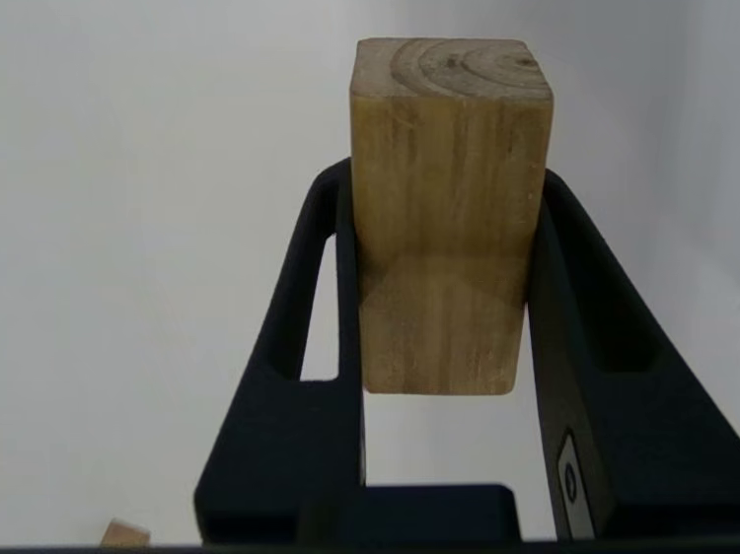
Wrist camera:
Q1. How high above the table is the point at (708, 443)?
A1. Its height is 0.178 m.

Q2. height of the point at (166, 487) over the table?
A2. Its height is 0.000 m.

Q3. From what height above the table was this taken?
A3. It's 0.227 m up.

